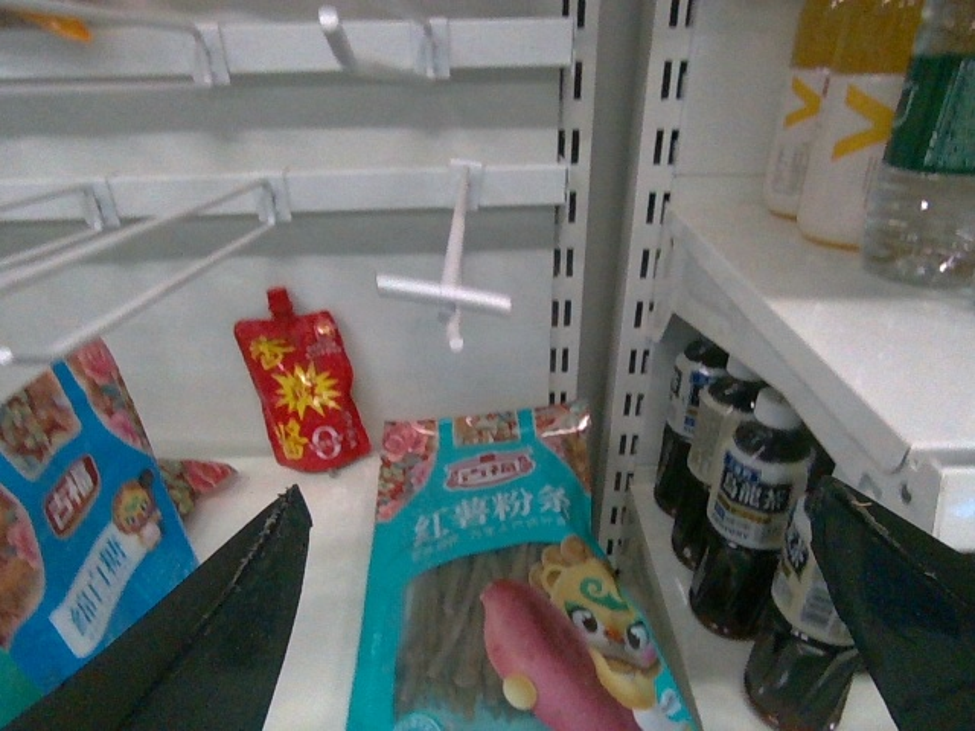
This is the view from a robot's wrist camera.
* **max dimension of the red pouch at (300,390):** 6.8in
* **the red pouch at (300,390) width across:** 3.4in
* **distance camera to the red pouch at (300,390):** 21.9in
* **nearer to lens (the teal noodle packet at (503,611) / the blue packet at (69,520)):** The blue packet
